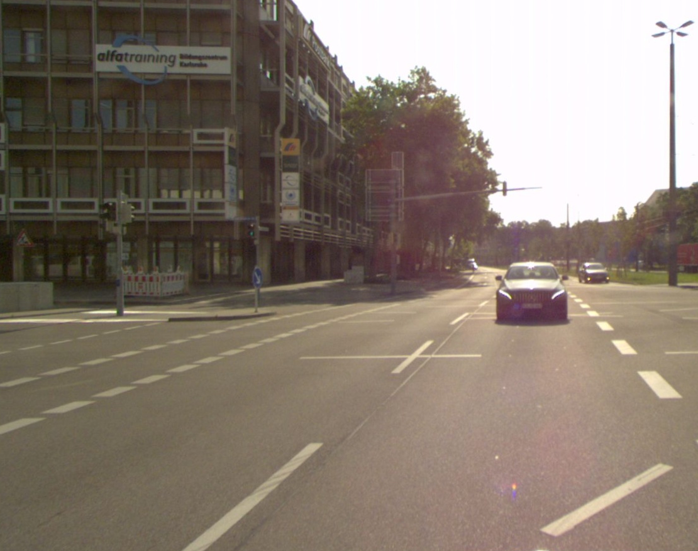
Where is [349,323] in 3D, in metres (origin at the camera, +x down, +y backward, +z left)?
(1.26, -15.51, -0.24)

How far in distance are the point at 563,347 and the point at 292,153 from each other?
2920 centimetres

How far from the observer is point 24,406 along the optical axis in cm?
849

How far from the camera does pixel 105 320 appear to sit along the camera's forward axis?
727 inches

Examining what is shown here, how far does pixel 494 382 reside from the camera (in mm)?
7537

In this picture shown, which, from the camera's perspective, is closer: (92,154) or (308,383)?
(308,383)

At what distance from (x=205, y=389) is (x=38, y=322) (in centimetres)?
1139

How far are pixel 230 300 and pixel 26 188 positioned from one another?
1872 cm

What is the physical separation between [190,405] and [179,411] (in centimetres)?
20

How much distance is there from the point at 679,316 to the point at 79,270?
46652 mm

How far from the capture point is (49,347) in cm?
1356

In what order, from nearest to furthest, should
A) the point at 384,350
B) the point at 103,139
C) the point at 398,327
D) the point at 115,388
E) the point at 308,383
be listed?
the point at 308,383
the point at 115,388
the point at 384,350
the point at 398,327
the point at 103,139

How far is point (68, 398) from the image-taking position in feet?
28.7

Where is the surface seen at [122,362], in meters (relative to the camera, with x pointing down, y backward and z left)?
(1.47, -11.28, 3.53)

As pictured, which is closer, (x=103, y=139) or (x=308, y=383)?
(x=308, y=383)

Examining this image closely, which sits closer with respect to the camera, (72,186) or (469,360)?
(469,360)

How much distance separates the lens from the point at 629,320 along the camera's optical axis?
13.2 meters

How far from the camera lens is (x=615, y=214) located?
4261 cm

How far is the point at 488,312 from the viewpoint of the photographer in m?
16.9

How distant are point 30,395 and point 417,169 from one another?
3516 centimetres

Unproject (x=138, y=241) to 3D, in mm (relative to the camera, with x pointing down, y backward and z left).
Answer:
(-2152, -41705, 12216)

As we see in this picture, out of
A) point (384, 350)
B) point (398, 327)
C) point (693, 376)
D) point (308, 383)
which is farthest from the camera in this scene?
point (398, 327)

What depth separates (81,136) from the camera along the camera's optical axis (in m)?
39.1
